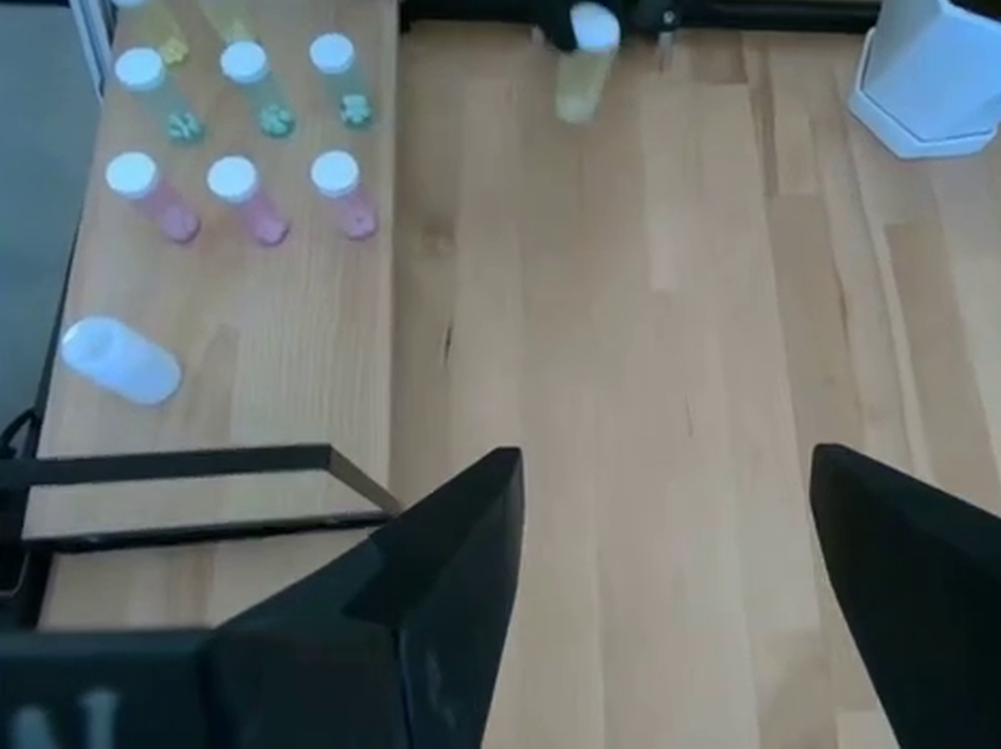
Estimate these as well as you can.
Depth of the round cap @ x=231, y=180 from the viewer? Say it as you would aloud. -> Fifteen inches.
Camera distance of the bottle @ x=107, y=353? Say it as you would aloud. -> Fourteen inches.
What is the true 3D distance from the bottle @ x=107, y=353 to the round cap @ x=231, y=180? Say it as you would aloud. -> Four inches.
